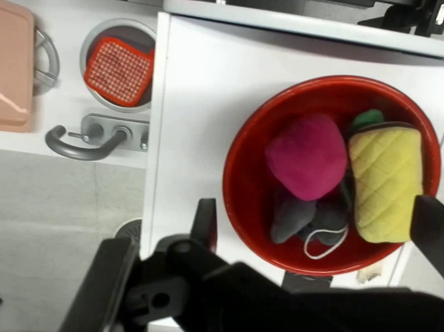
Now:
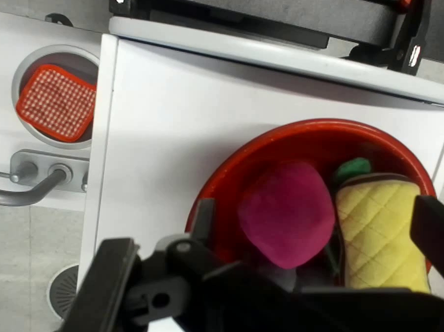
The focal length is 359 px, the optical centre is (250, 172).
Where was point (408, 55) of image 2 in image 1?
[435, 14]
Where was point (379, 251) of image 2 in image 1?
[381, 185]
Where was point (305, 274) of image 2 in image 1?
[323, 207]
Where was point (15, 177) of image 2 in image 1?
[86, 137]
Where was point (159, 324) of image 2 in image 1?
hidden
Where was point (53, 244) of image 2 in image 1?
[116, 201]
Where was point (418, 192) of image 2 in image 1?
[419, 137]
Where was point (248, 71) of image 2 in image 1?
[277, 37]
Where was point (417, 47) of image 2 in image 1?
out of view
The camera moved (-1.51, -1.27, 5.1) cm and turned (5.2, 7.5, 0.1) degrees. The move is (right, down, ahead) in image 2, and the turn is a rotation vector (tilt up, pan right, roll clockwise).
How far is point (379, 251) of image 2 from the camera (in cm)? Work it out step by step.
Match in image 1: (381, 185)
Lens distortion: small
Without the rotation = (381, 185) rotated by (-5.2, -7.5, -0.1) degrees = (331, 217)
Parallax in x = 331 - 379 = -48 px
Pixels from centre = 331 - 250 = 81 px
Depth = (focal length * move right - pixels from centre * move ahead) / parallax = (359 * (-1.51) - 81 * 5.1) / (-48) = (-542.09 - 413.1) / (-48) = -955.19 / (-48) = 19.9 cm
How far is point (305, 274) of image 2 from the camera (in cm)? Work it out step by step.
Match in image 1: (323, 207)
Lens distortion: small
Without the rotation = (323, 207) rotated by (-5.2, -7.5, -0.1) degrees = (276, 239)
Parallax in y = 239 - 274 = -35 px
Pixels from centre = 239 - 172 = 67 px
Depth = (focal length * move down - pixels from centre * move ahead) / parallax = (359 * (-1.27) - 67 * 5.1) / (-35) = (-455.93 - 341.7) / (-35) = -797.63 / (-35) = 22.8 cm
